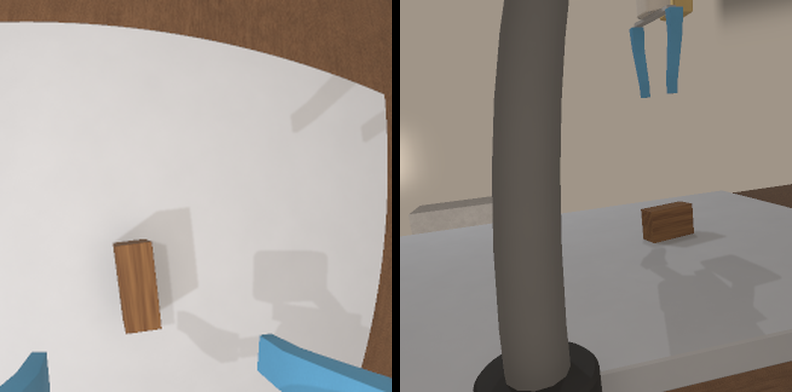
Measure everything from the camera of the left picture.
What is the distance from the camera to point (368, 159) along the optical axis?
42.4cm

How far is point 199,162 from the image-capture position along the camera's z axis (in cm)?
36.2

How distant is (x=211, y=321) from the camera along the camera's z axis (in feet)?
1.160

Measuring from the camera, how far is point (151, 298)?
0.289 metres

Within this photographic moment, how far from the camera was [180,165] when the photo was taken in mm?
356

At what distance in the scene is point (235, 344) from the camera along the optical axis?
0.359 metres

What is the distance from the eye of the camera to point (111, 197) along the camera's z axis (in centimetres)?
33.6

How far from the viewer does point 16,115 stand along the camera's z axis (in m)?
0.316

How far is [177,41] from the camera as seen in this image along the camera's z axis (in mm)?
367
